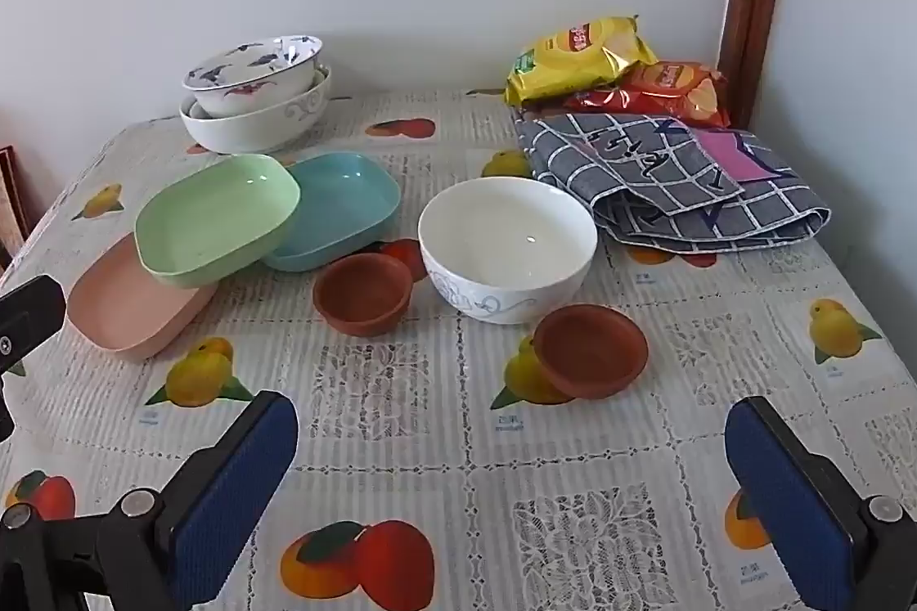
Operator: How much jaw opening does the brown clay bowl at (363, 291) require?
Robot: Side to side, the width of the brown clay bowl at (363, 291) is about 6.9 cm.
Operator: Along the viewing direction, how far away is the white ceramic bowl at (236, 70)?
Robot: The scene depth at the white ceramic bowl at (236, 70) is 56.6 cm.
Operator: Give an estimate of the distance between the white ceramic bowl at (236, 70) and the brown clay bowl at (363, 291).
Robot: A string stretched from the white ceramic bowl at (236, 70) to the brown clay bowl at (363, 291) would measure 43.0 cm.
